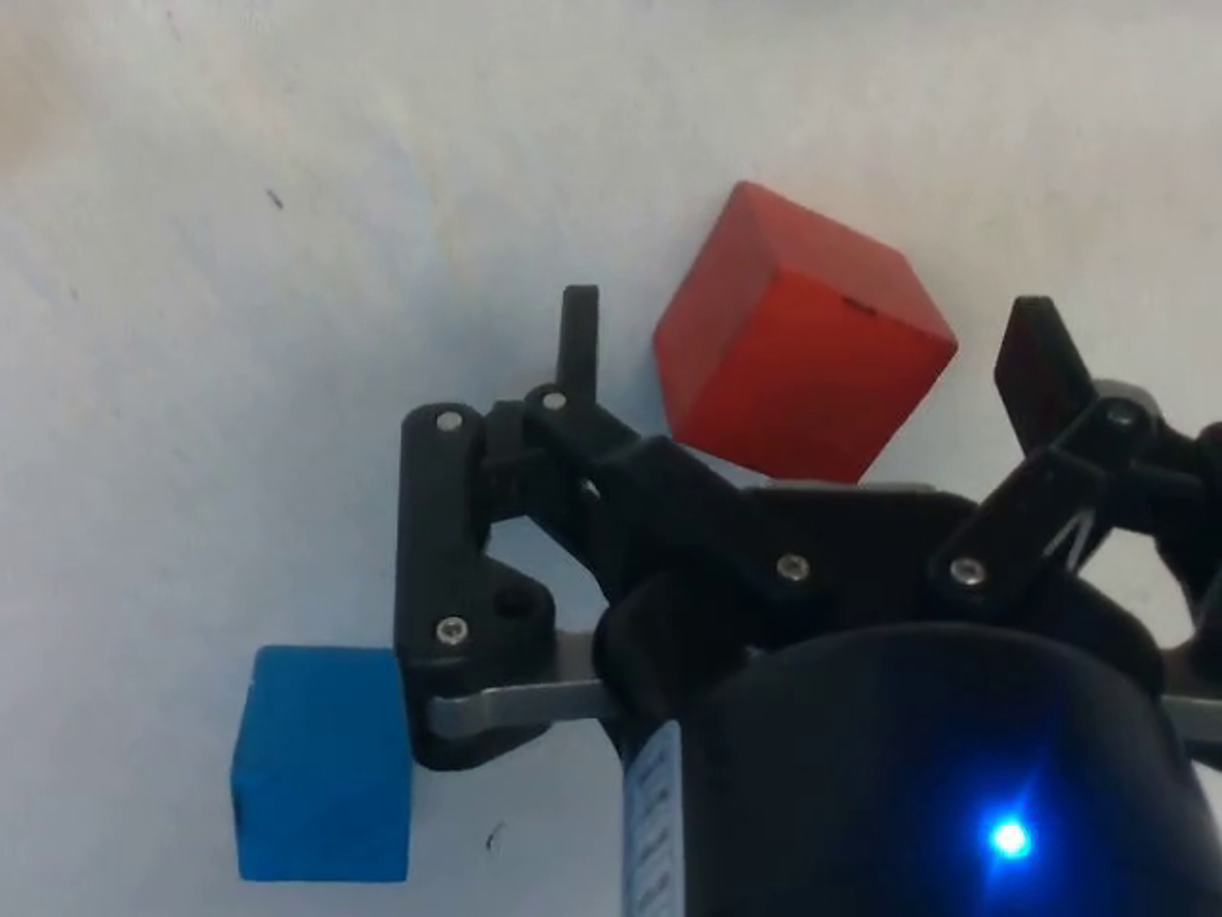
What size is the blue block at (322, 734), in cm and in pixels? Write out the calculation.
Physical span: about 6.7 cm
Edge pixels: (319, 879), (324, 648)
Apparent span = sqrt((324 - 319)^2 + (879 - 648)^2) = 231 px
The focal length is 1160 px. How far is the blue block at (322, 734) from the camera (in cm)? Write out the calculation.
Distance from the camera = focal length * physical span / apparent span = 1160 * 6.7 / 231 = 33.6 cm
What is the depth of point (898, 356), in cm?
25.2
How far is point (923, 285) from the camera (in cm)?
30.4
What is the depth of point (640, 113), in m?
0.27
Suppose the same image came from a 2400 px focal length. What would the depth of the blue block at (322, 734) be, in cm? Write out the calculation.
Distance from the camera = focal length * physical span / apparent span = 2400 * 6.7 / 231 = 69.6 cm
